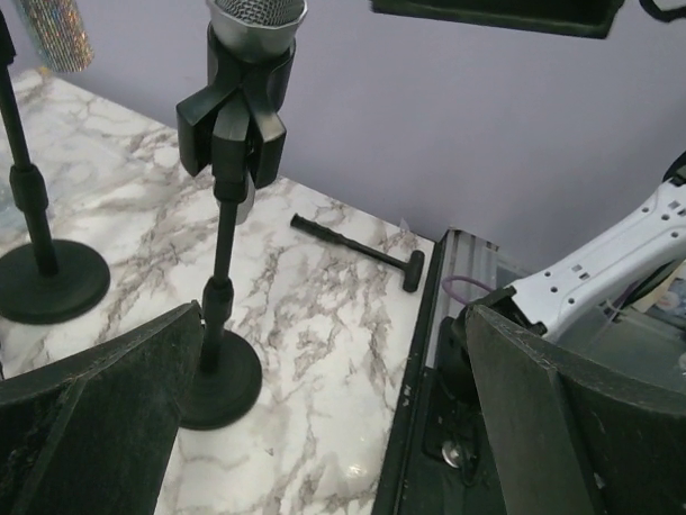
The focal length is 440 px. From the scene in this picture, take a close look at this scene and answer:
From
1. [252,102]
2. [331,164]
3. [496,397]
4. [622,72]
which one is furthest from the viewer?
[331,164]

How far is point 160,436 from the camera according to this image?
0.119 m

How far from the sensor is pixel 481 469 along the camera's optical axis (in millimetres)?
458

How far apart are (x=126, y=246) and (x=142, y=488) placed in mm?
479

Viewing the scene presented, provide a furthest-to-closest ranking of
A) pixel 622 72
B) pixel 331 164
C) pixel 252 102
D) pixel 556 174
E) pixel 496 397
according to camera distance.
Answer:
pixel 331 164, pixel 556 174, pixel 622 72, pixel 252 102, pixel 496 397

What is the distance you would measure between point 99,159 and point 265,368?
0.399 meters

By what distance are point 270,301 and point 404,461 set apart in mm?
236

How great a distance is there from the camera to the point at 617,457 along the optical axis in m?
0.065

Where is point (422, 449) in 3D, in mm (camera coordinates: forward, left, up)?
(458, -84, -202)

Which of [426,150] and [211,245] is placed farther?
[426,150]

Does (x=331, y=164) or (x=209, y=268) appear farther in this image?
(x=331, y=164)

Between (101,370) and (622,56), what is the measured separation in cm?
64.4

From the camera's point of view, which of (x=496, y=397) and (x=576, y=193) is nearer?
(x=496, y=397)

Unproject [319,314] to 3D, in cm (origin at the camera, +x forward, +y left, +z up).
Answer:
(54.9, 2.8, -7.1)

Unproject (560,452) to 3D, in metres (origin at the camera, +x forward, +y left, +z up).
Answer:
(0.082, -0.042, -0.037)

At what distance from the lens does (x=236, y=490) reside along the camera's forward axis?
38.4 cm

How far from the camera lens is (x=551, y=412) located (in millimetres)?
86

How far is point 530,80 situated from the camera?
57.3cm

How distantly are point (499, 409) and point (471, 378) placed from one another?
383mm

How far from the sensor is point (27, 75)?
71.5 centimetres

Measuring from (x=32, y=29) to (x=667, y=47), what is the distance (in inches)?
25.26

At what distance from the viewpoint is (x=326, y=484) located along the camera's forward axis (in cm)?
41.0

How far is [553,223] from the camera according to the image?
693 millimetres
